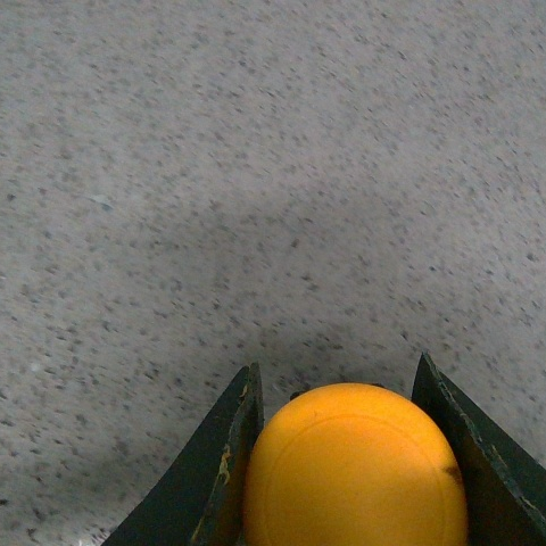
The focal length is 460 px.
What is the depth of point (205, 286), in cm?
15.7
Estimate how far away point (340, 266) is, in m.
0.166
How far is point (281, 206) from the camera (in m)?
0.170
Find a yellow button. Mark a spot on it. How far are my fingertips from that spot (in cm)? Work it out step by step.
Where the fingertips would meet: at (335, 362), depth ≈ 10.2 cm
Yellow button: at (354, 466), depth ≈ 7.4 cm
Ahead = object depth − fingertip depth = 7.4 − 10.2 = -2.8 cm
Right of the fingertips ≈ 0.0 cm
Down from the fingertips ≈ 1.2 cm
Total distance = √(ahead² + right² + down²) = √((-2.8)² + 0.0² + 1.2²) = 3.0 cm
